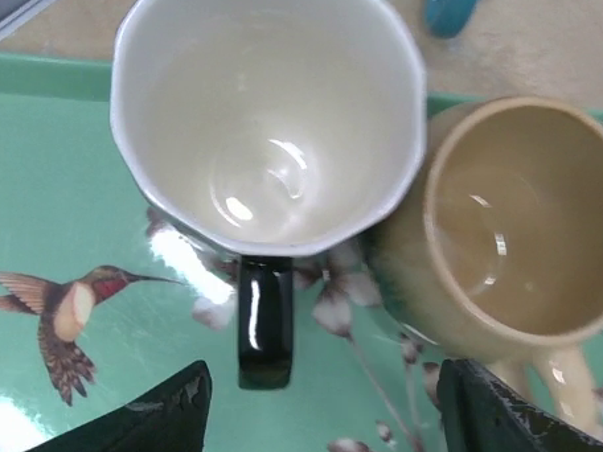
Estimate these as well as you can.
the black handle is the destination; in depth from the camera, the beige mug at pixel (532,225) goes closer
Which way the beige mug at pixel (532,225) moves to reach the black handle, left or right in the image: left.
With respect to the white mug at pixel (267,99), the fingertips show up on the right side of the frame.
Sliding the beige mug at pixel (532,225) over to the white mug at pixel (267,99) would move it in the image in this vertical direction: up.
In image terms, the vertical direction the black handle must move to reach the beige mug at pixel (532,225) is up.
